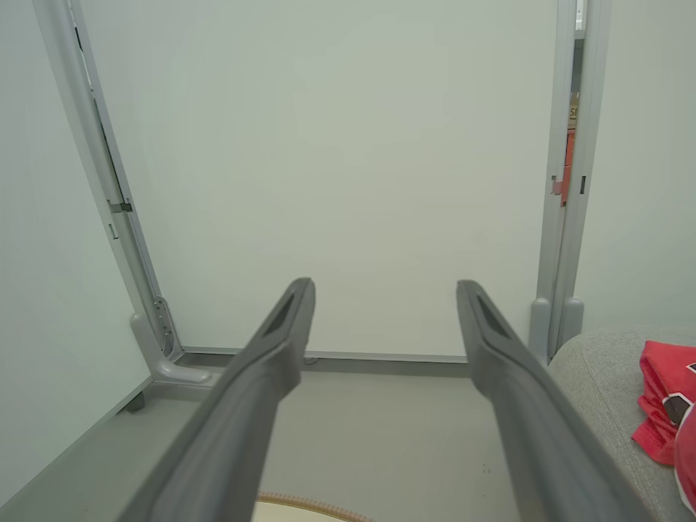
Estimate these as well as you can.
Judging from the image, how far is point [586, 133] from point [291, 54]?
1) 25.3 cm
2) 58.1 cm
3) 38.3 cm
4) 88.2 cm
2)
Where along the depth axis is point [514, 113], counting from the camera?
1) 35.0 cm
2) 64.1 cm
2)
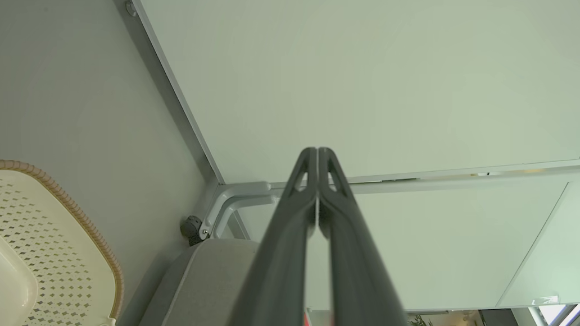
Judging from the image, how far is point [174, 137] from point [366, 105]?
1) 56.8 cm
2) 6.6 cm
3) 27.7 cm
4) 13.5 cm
1)
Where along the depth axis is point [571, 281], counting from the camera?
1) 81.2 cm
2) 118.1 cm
2)
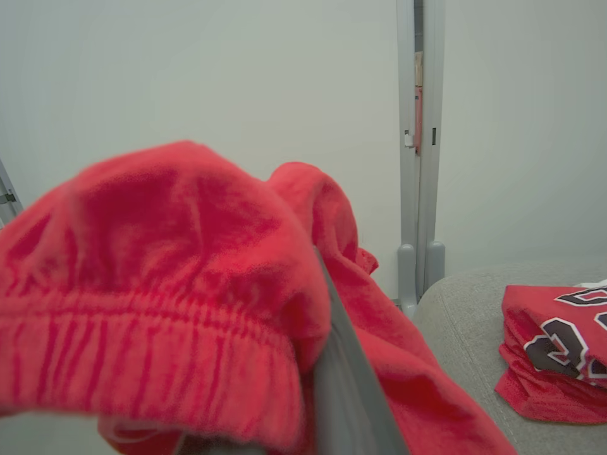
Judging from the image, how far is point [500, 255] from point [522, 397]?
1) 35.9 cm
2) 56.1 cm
2)
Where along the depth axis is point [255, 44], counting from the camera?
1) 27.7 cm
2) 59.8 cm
2)
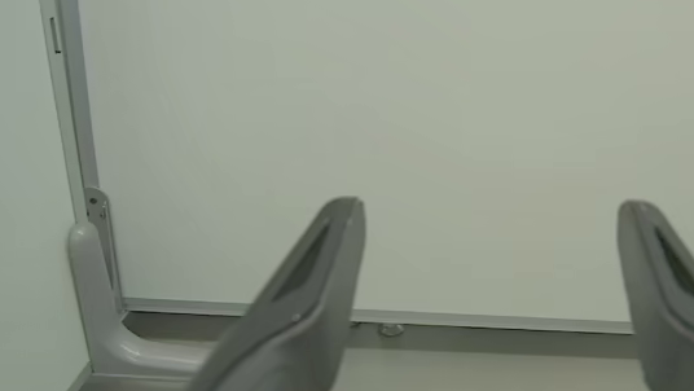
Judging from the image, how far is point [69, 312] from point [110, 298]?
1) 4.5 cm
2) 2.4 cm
1)
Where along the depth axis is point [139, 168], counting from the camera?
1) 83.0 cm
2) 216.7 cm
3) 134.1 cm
1)
